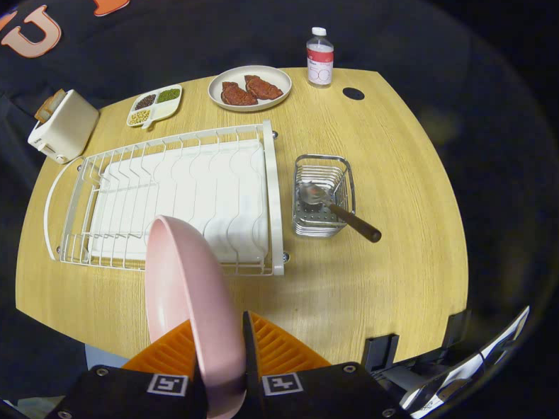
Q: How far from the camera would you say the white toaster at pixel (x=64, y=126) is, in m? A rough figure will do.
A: 0.35
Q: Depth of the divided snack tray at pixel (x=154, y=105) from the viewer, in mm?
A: 469
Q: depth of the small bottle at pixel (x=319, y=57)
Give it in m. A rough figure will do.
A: 0.39
